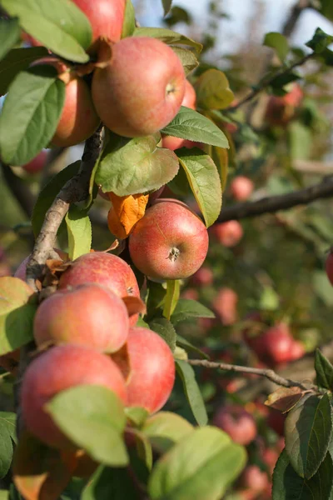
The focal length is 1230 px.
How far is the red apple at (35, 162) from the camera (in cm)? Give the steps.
Opposite edges: (25, 171), (48, 151)
Physical span ≈ 5.0 cm
Span in pixels = √((48 − 25)² + (171 − 151)²) = 30 px
Depth = focal length × physical span / span in pixels = 1230 × 5.0 / 30 = 205.0 cm
